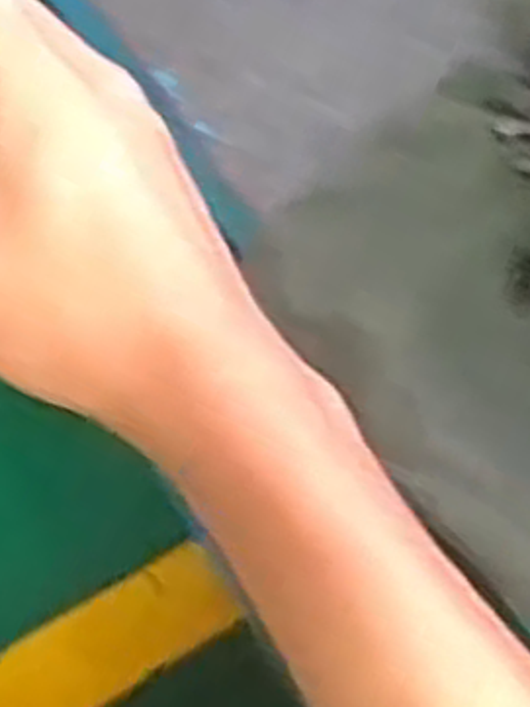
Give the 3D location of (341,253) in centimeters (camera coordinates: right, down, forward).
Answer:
(3.4, -4.5, 59.2)

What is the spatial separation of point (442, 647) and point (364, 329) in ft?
0.91

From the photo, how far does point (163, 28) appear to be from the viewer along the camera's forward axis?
68.6 centimetres

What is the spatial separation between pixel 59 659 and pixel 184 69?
0.67 metres

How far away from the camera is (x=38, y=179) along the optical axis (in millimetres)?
329

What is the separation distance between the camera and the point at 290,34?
2.244 ft

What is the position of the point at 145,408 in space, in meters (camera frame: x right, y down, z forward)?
(-0.029, 0.013, 0.328)

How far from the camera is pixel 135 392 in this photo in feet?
1.08

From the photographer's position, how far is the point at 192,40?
0.68m

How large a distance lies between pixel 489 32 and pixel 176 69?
16.6 cm

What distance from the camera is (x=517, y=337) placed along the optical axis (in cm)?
57.5

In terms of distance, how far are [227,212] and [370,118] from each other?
0.09 m

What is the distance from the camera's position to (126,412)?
0.33 meters

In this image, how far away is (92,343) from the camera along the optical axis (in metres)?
0.33

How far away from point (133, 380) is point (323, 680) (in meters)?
0.08

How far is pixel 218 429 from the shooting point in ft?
1.06

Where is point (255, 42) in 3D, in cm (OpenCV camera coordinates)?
(-0.5, -16.4, 68.0)
